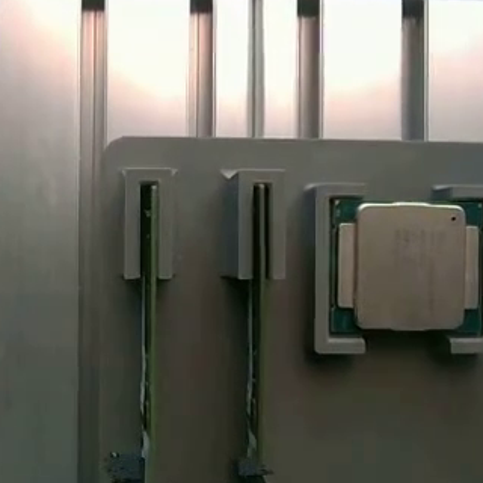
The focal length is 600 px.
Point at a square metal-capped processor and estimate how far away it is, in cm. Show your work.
Pixel: (411, 245)
Opposite edges: (410, 203), (410, 329)
Span in the image = 329 − 203 = 126 px
Real span ≈ 4.3 cm
Distance from the camera = focal length × real span / span in the image = 600 × 4.3 / 126 = 20.5 cm
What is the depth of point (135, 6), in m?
0.22
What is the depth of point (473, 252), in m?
0.20
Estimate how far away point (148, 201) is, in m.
0.19
